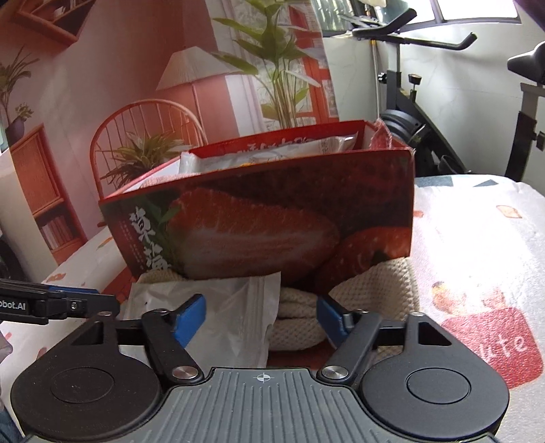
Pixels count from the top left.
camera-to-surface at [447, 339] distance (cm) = 6
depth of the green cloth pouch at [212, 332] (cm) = Not in frame
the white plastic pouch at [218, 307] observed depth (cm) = 21
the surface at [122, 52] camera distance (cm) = 58
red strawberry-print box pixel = [273, 218]
